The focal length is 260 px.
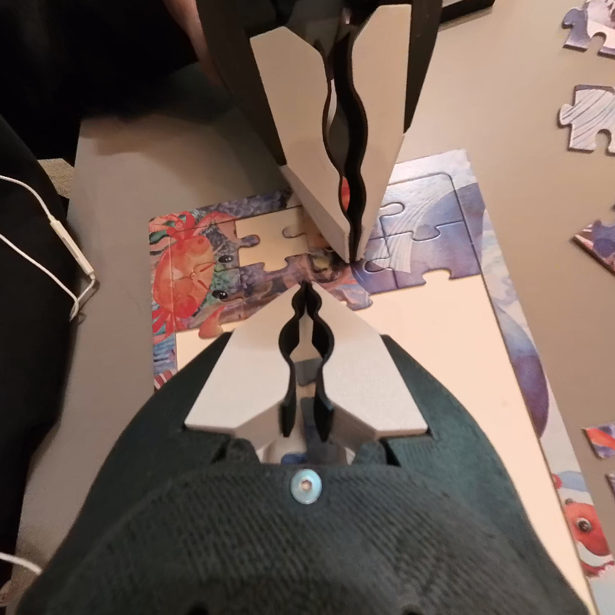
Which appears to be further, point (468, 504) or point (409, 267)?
point (409, 267)

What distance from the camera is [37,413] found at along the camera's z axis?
0.153 meters

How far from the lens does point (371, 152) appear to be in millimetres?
118

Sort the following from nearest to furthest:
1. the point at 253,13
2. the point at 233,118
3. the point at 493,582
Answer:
1. the point at 493,582
2. the point at 253,13
3. the point at 233,118

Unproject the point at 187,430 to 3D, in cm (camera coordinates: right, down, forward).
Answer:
(-3.0, 3.0, 6.4)

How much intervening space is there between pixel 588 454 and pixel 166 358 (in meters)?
0.231

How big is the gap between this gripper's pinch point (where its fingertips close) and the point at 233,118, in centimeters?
14.5

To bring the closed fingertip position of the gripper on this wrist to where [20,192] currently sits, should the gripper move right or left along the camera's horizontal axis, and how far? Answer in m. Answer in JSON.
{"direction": "left", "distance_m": 0.176}

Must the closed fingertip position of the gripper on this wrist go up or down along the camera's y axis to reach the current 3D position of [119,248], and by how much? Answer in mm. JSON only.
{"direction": "up", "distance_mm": 27}

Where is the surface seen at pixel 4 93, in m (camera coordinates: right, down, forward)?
(-0.225, -0.160, 0.192)

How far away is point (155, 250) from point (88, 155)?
108mm

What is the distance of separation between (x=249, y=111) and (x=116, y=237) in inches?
5.68

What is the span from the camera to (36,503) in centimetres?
15.4

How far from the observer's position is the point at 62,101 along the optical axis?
0.202 metres

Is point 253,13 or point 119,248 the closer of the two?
point 253,13

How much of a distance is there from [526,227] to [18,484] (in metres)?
0.340

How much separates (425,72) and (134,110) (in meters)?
0.222

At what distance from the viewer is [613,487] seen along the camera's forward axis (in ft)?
0.395

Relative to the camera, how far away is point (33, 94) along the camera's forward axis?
196 millimetres

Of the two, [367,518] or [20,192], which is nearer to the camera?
[367,518]

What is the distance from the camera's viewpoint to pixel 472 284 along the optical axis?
0.486 feet

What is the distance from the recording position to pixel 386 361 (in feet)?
0.274

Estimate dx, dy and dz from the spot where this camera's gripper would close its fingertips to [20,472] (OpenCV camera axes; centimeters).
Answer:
(-17.4, 11.5, 0.4)

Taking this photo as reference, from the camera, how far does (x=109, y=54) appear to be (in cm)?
18.1

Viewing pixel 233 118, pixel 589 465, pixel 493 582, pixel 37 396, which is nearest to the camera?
pixel 493 582

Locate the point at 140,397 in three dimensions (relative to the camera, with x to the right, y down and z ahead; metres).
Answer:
(-0.103, 0.055, 0.159)

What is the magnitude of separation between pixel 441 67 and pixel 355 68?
13.0 centimetres
